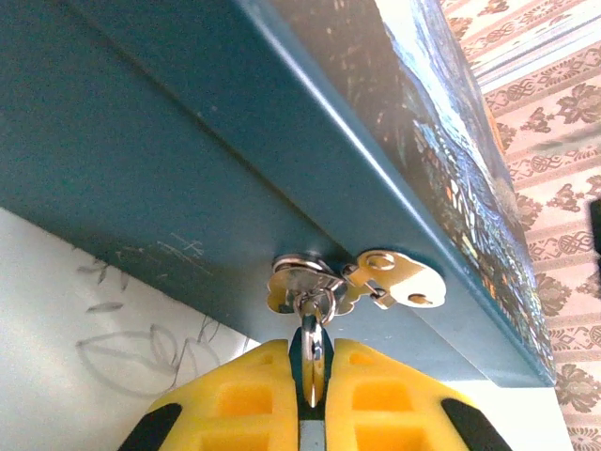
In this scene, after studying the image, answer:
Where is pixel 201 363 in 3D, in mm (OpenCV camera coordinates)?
(-29, 39, 103)

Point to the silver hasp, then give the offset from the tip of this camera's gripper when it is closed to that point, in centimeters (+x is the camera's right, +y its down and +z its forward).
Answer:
[394, 280], offset (1.6, -2.4, -2.2)

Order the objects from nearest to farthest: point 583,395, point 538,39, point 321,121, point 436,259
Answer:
point 321,121 < point 436,259 < point 583,395 < point 538,39

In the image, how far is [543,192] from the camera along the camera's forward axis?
605 millimetres

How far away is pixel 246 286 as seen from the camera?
0.089m

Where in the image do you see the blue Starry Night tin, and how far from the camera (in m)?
[188,160], 0.057 m

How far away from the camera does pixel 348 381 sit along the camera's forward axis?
0.071m

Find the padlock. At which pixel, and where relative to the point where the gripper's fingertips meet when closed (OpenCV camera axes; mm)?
(312, 340), offset (0, -10, -17)

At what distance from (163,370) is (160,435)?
1.61 inches

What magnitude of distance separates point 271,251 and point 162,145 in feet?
0.099

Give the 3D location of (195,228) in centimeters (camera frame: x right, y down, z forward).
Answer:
(-2.1, 0.1, 7.2)

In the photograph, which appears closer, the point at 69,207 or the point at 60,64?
the point at 60,64

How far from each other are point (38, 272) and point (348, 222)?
2.68 inches

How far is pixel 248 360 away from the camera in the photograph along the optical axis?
0.080 metres

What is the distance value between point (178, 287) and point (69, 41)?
65 millimetres

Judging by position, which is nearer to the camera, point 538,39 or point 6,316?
point 6,316

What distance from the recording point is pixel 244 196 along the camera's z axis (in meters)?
0.063

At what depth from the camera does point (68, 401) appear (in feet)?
0.249

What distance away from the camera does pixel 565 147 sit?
1.943 feet

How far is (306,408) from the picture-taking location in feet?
0.243
